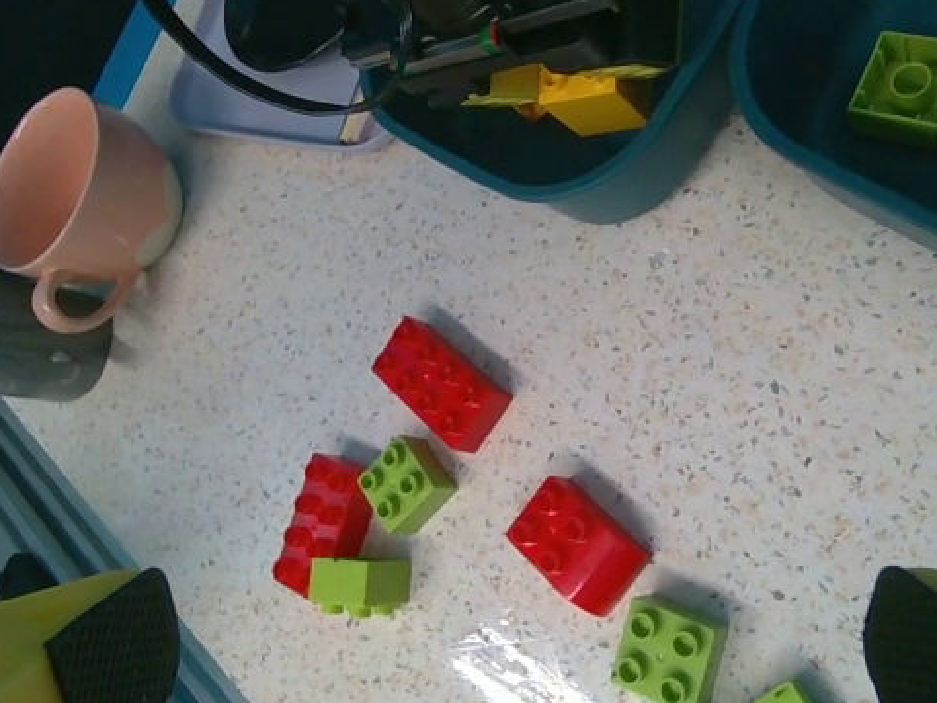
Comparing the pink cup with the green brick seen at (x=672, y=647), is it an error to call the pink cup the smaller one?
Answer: yes
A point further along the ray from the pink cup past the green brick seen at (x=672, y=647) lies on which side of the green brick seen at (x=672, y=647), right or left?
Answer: right
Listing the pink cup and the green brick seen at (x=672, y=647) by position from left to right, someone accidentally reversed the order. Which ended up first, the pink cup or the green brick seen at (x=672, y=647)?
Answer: the green brick
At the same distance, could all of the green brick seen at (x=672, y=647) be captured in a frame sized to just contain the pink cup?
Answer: yes
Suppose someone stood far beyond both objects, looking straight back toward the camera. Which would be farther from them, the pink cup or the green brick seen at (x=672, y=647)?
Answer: the green brick
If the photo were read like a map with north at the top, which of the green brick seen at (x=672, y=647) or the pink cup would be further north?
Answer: the pink cup
